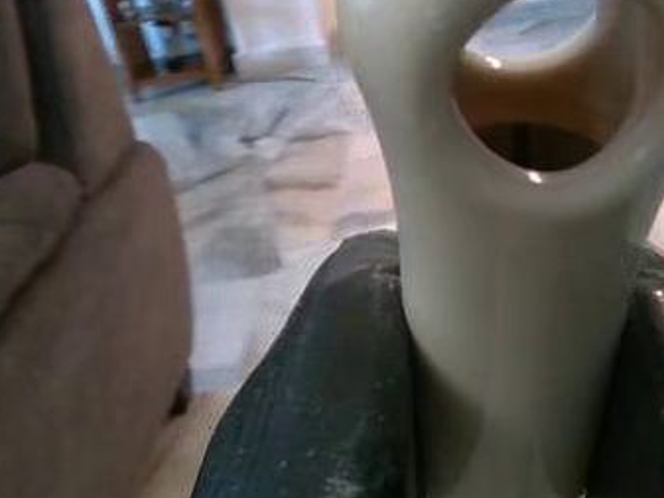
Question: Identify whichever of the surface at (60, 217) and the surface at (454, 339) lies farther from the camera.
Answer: The surface at (60, 217)

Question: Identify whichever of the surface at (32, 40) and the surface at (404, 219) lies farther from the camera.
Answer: The surface at (32, 40)

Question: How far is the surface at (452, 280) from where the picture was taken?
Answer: Around 6.6 cm

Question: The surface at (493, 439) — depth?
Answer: Around 7.5 cm

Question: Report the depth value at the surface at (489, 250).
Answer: Around 6.2 cm

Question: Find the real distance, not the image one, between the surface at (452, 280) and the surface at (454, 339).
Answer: Around 0.6 cm

